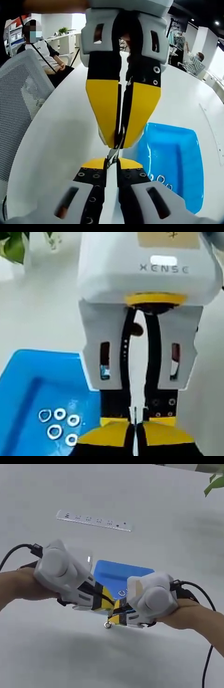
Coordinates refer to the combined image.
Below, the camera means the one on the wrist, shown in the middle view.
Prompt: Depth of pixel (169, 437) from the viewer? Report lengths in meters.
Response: 0.088 meters

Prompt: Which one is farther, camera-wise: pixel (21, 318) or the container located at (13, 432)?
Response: pixel (21, 318)

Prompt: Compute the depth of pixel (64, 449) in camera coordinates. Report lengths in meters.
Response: 0.208 meters

